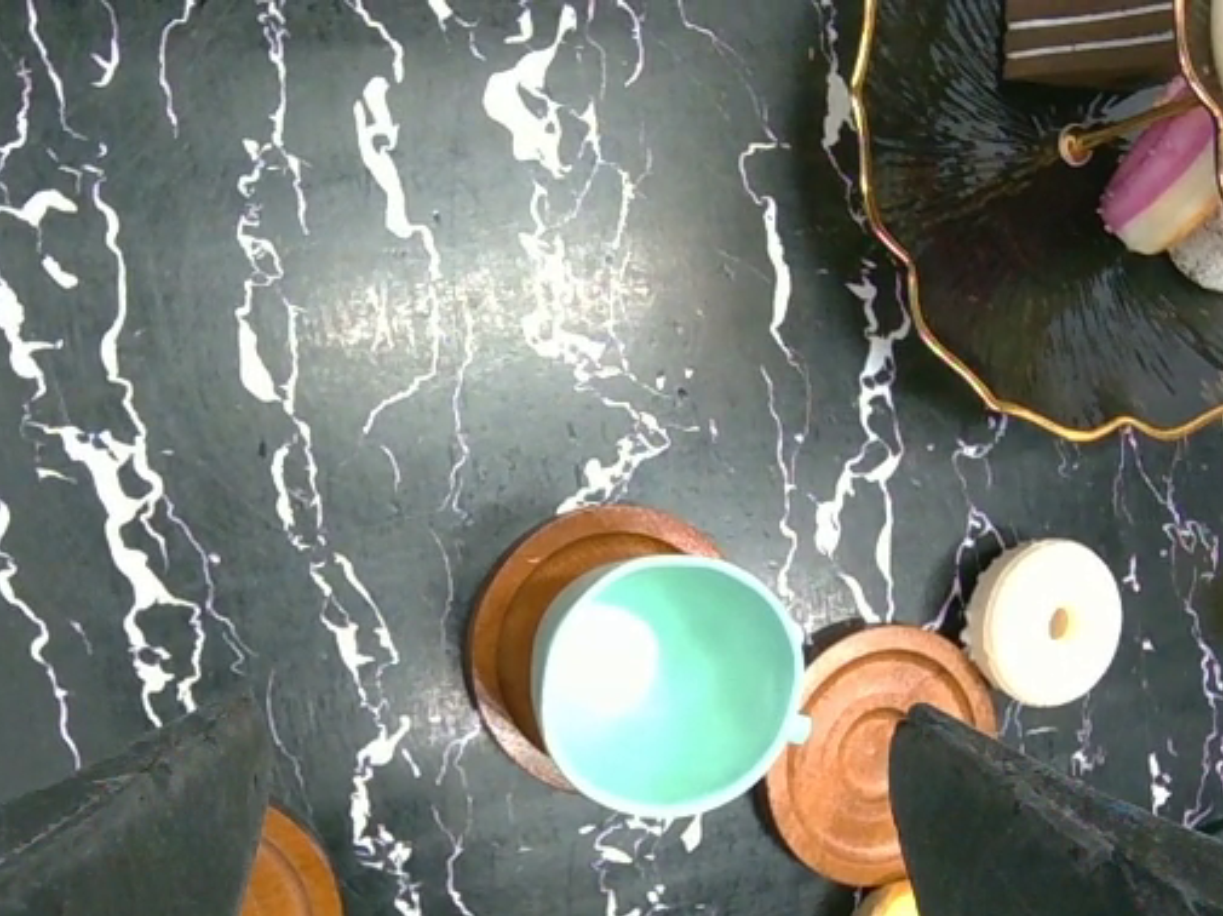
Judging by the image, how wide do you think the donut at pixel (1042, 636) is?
The donut at pixel (1042, 636): about 6.9 cm.
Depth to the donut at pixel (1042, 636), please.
42.7 cm or so.
